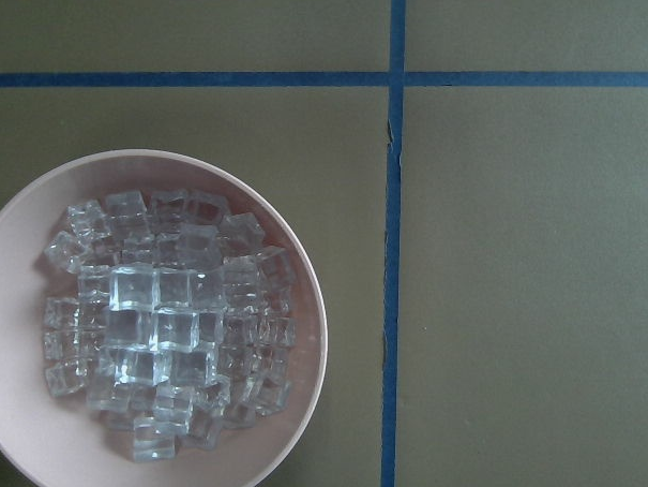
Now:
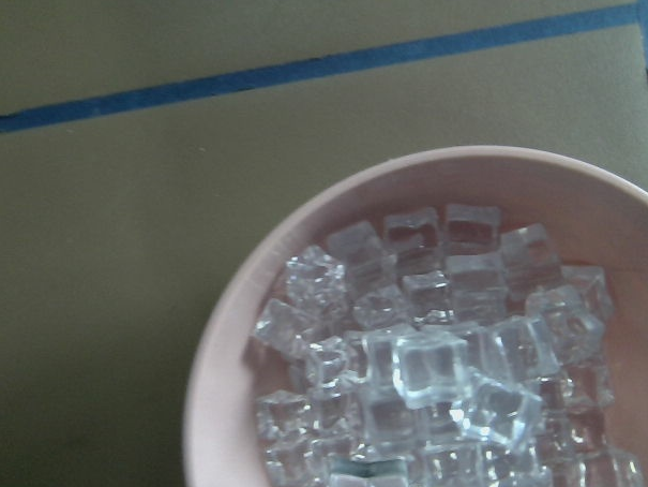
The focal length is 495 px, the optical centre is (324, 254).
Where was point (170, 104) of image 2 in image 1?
[46, 87]
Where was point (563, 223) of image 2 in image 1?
[258, 214]
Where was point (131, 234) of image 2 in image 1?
[4, 174]
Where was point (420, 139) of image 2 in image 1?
[217, 143]
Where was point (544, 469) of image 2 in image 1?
[228, 379]
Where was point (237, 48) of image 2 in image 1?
[98, 55]
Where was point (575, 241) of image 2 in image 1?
[269, 229]
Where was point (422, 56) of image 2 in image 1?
[228, 83]
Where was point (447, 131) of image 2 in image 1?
[237, 140]
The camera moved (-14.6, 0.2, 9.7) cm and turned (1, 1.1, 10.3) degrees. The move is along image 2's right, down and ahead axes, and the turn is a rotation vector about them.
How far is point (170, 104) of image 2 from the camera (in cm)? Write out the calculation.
In image 1: (46, 87)
Lens distortion: small
With the camera's turn undone = (46, 87) rotated by (-1, -1.1, -10.3) degrees = (10, 148)
Parallax in x = 10 - 170 = -160 px
Pixels from centre = 10 - 324 = -314 px
Depth = (focal length × move right - pixels from centre × move ahead) / parallax = (495 × (-14.6) - (-314) × 9.7) / (-160) = (-7227 - (-3045.8)) / (-160) = -4181.2 / (-160) = 26.1 cm
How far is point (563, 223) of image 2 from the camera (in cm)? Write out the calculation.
In image 1: (258, 214)
Lens distortion: small
With the camera's turn undone = (258, 214) rotated by (-1, -1.1, -10.3) degrees = (243, 236)
Parallax in x = 243 - 563 = -320 px
Pixels from centre = 243 - 324 = -81 px
Depth = (focal length × move right - pixels from centre × move ahead) / parallax = (495 × (-14.6) - (-81) × 9.7) / (-320) = (-7227 - (-785.7)) / (-320) = -6441.3 / (-320) = 20.1 cm
